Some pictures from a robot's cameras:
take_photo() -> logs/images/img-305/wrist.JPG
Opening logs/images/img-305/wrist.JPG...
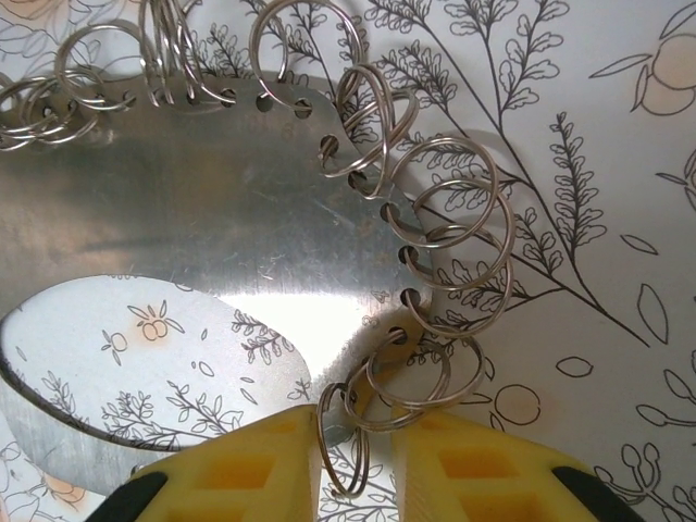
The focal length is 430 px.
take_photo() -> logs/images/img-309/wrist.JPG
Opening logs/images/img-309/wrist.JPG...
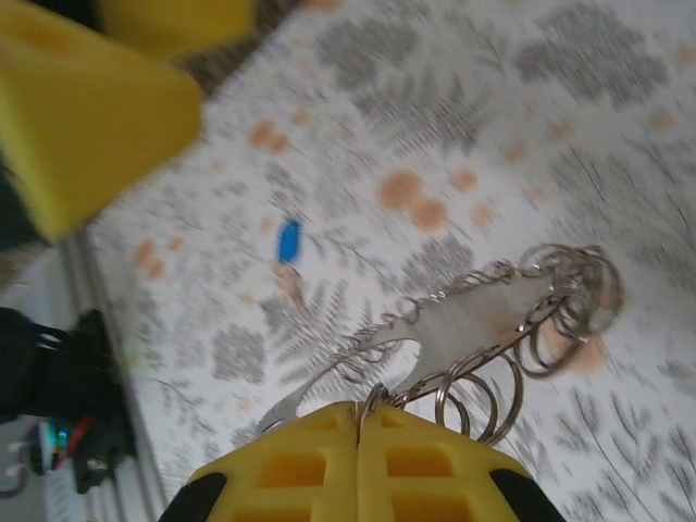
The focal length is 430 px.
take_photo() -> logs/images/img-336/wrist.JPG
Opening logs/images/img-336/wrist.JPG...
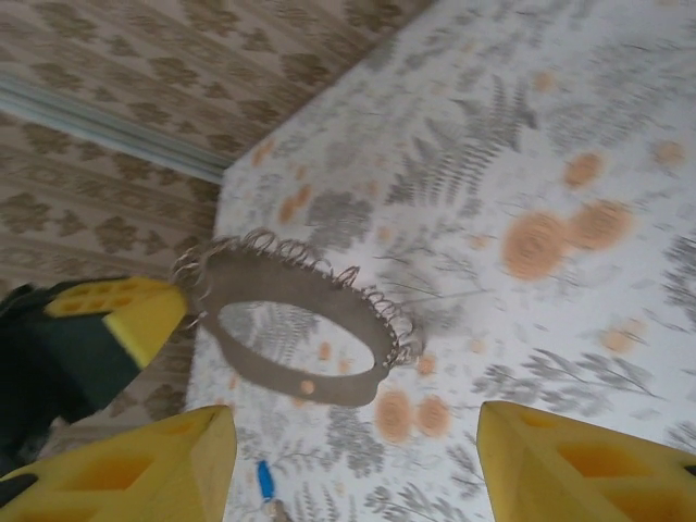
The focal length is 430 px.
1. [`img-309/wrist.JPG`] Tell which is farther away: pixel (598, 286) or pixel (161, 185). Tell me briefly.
The more distant is pixel (161, 185).
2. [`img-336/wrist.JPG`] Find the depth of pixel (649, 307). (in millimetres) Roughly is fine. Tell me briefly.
Roughly 220 millimetres from the viewpoint.
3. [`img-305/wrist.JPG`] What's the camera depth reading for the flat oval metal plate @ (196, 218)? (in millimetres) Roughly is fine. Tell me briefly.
108 millimetres, roughly.
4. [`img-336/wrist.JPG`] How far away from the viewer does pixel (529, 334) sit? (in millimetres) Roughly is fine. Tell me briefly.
270 millimetres from the camera.
